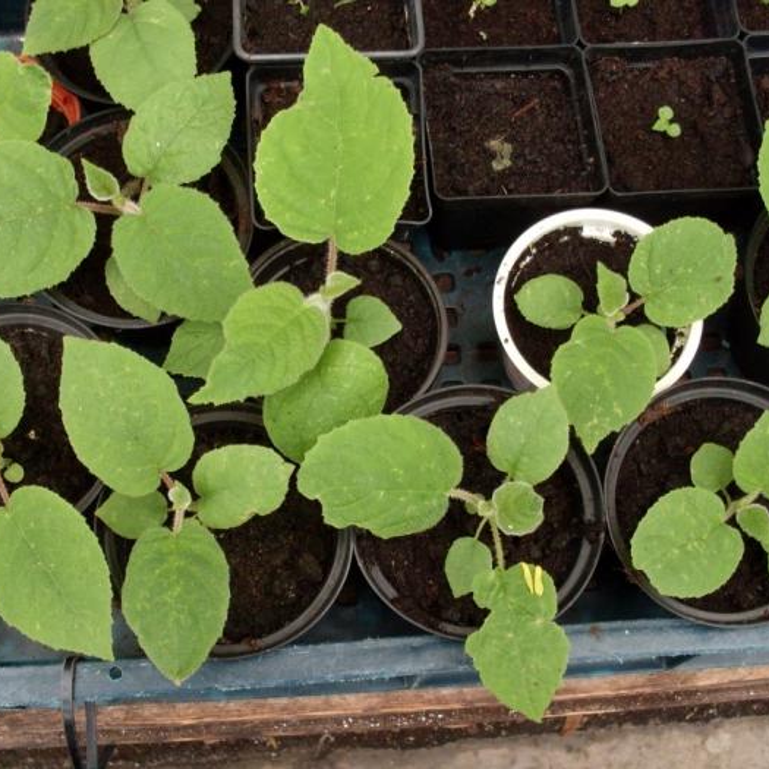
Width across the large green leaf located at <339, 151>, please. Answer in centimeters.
~5.8 centimeters.

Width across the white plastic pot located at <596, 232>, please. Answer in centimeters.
~8.6 centimeters.

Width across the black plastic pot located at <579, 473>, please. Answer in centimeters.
~10.4 centimeters.

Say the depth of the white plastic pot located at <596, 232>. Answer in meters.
~0.645 meters.

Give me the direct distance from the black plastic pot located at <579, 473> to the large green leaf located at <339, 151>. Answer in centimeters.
~17.4 centimeters.

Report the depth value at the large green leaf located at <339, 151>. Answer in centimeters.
~54.3 centimeters.

